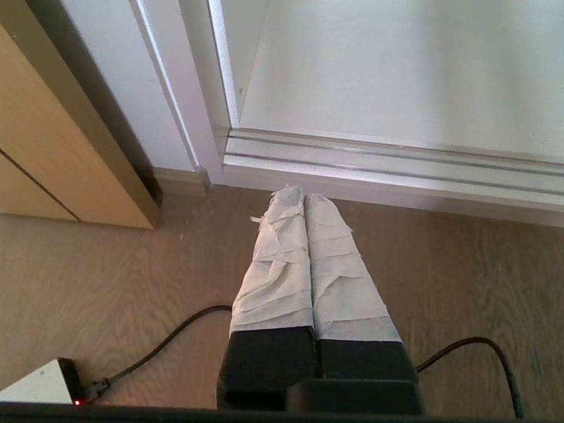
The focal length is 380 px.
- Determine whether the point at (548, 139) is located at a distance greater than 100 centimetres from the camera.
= nope
